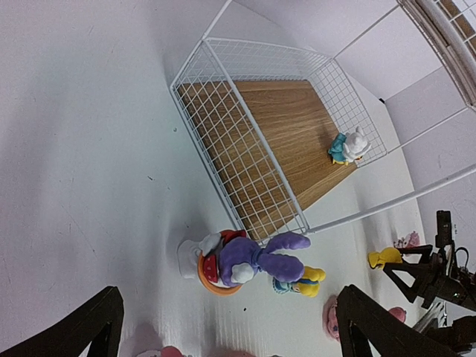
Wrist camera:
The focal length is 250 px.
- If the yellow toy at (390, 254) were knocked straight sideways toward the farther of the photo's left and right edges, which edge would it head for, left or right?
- left
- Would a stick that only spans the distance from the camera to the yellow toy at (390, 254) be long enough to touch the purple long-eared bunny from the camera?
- yes
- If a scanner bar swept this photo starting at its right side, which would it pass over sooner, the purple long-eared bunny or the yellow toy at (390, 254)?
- the yellow toy
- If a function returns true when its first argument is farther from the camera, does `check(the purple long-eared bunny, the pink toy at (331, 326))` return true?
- no
